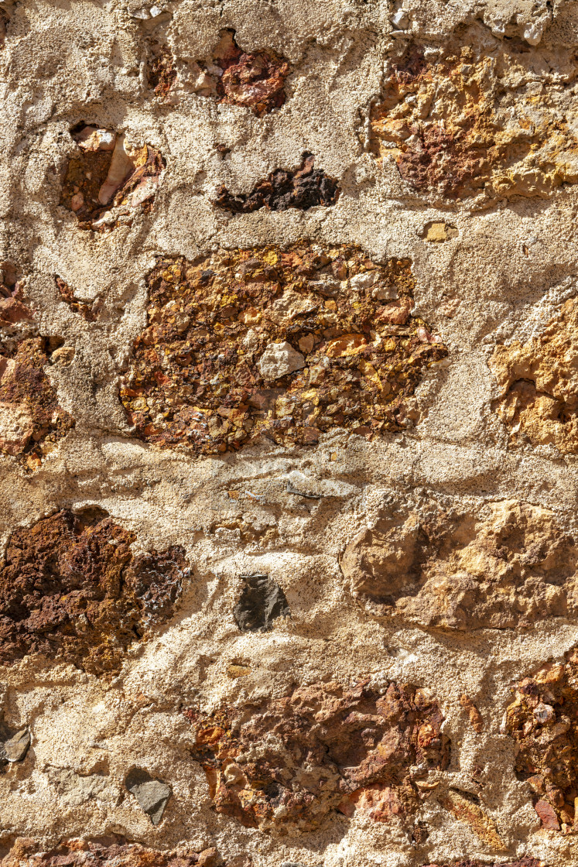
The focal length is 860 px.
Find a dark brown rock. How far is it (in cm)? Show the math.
Location: (322, 755)
Edges: (204, 768), (446, 742)
Size in the image = sqrt((446 - 204)^2 + (768 - 742)^2) = 243 px
True size ≈ 22.6 cm
Distance = focal length * true size / size in the image = 860 * 22.6 / 243 = 80.0 cm
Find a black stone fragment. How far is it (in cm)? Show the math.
Location: (284, 190)
Edges: (215, 203), (336, 181)
Size in the image = sqrt((336 - 215)^2 + (203 - 181)^2) = 123 px
True size ≈ 11.7 cm
Distance = focal length * true size / size in the image = 860 * 11.7 / 123 = 81.8 cm
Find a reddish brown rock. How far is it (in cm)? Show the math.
Location: (276, 348)
Edges: (128, 372), (425, 327)
Size in the image = sqrt((425 - 128)^2 + (372 - 327)^2) = 300 px
True size ≈ 28.6 cm
Distance = focal length * true size / size in the image = 860 * 28.6 / 300 = 82.0 cm
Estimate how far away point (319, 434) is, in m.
0.81
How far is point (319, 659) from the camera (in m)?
0.81
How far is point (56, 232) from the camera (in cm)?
85.6
